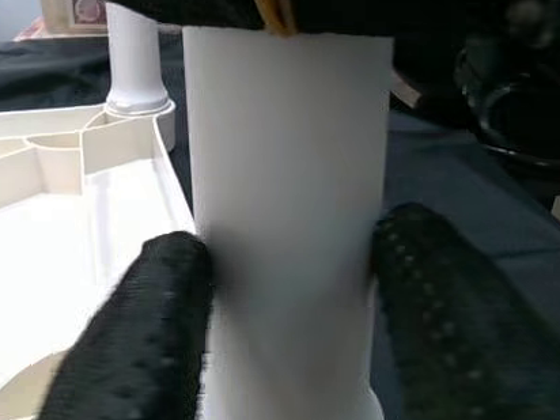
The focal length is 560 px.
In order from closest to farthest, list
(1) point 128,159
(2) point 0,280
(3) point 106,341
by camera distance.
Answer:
(3) point 106,341
(2) point 0,280
(1) point 128,159

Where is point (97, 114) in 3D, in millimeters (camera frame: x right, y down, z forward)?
(-144, -75, 422)

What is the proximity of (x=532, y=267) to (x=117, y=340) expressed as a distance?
31.8cm

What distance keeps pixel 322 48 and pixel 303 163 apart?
0.060 ft

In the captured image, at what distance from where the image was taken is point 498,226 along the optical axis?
0.373 metres

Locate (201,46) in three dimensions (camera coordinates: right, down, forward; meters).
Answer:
(-0.012, -0.025, 0.084)

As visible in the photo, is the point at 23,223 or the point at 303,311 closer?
the point at 303,311

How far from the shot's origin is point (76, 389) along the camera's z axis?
60mm

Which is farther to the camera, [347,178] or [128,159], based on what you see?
[128,159]

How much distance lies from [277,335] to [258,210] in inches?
0.99

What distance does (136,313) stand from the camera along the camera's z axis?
0.230 ft

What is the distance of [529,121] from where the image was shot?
7.3cm

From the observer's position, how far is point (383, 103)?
0.294 feet

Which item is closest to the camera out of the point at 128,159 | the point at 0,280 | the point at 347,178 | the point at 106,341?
the point at 106,341

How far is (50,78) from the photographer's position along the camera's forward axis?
0.594 m

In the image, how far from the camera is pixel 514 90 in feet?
0.230

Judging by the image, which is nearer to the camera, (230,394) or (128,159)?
(230,394)

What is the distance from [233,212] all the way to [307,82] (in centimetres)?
2.6

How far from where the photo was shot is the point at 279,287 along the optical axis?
0.097 metres

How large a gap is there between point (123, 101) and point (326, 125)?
0.374 metres

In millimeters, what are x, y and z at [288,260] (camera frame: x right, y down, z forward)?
(1, 9, 94)

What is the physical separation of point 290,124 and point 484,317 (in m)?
0.039

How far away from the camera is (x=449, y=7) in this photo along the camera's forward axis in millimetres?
64
